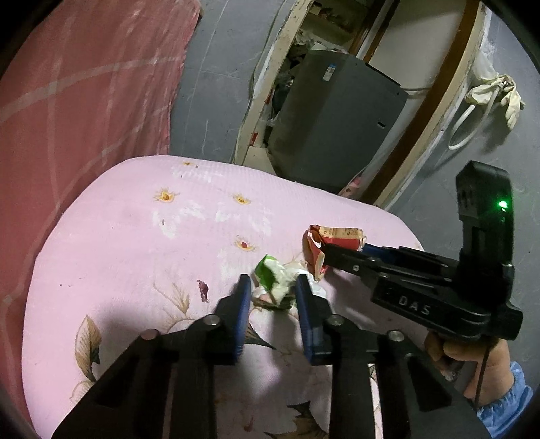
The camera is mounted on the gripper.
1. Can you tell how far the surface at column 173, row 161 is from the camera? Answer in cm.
18.8
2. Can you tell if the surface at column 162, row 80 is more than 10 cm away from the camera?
Yep
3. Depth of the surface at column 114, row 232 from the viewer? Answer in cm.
11.2
